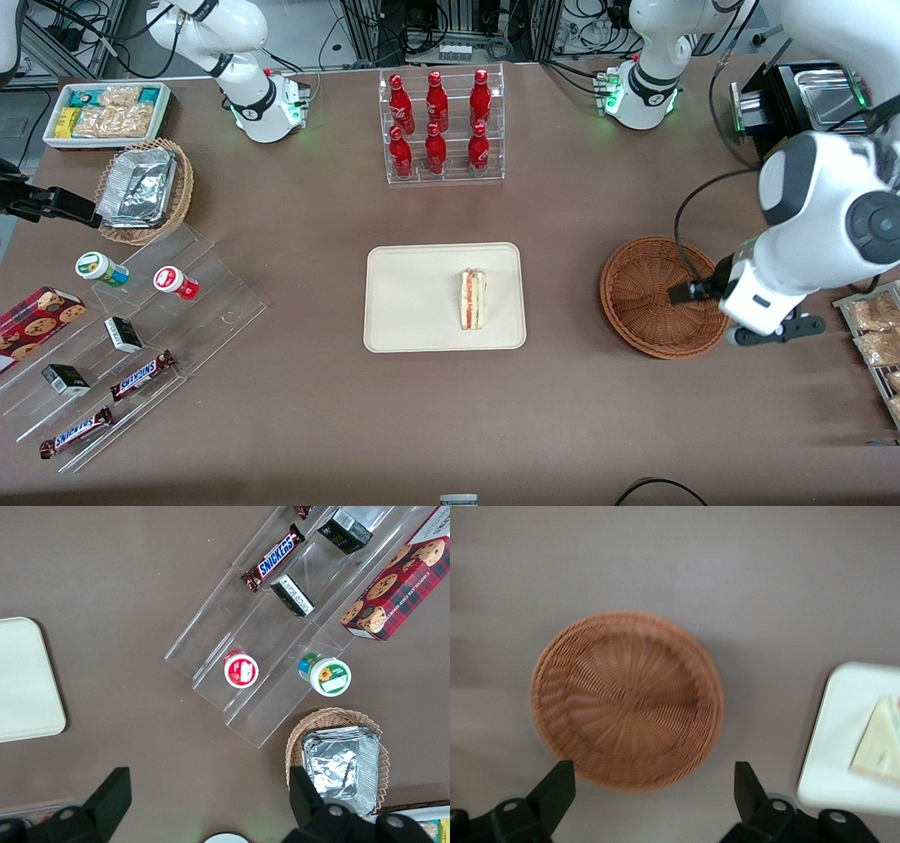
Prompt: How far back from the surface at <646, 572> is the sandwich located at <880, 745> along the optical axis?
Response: 3 inches.

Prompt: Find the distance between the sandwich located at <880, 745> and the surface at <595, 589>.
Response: 22 inches.

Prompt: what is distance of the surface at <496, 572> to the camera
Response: 16 inches.

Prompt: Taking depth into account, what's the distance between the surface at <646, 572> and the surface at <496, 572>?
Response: 9 inches.

